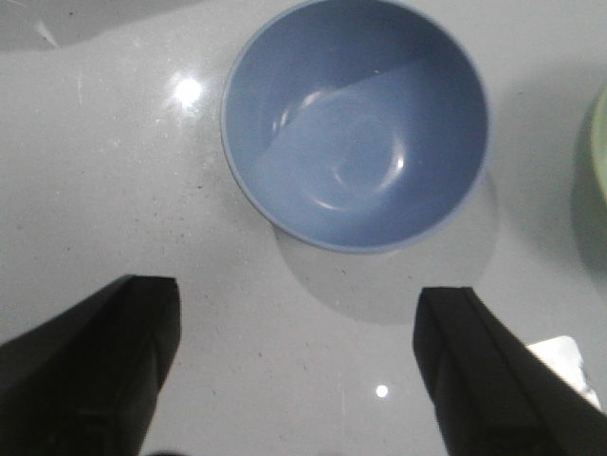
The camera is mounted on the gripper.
1. Of pixel [296, 96] and pixel [46, 407], which is a longer way from the camera?
pixel [296, 96]
2. i need the depth for pixel [192, 316]
Use cm. Just the number.
26.8
3. Out of pixel [159, 278] and pixel [226, 423], which one is the farther away?
pixel [226, 423]
4. How far is pixel [296, 96] to pixel [192, 316] in cm? Just the number.
14.4
5. Give me the direct distance from pixel [46, 407] to pixel [426, 126]. Use cm. Just the number.
24.0
6. How far back from the lens is pixel [575, 318] in cm? Just the number.
26.1
